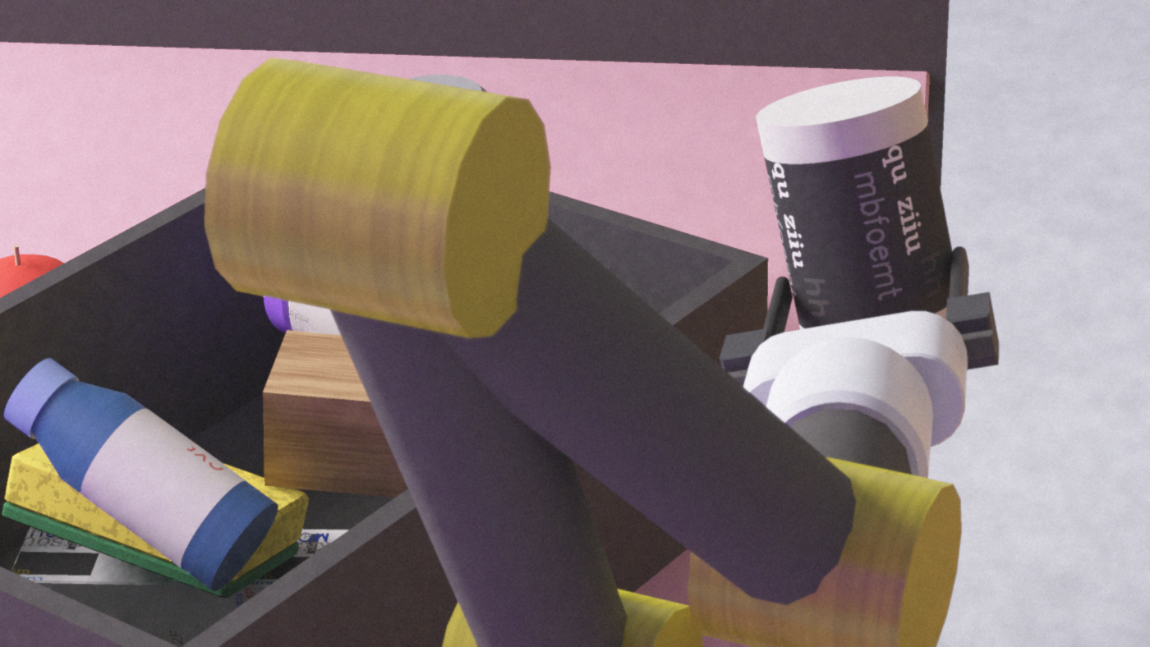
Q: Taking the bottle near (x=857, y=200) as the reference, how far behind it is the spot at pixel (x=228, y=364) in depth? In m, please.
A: 0.29 metres
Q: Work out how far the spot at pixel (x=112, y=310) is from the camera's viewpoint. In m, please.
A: 1.29 metres
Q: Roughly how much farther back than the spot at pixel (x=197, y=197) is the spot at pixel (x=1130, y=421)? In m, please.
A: 1.38 metres
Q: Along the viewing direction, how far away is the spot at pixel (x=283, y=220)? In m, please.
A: 0.68 metres
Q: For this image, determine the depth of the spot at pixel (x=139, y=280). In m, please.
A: 1.29 metres
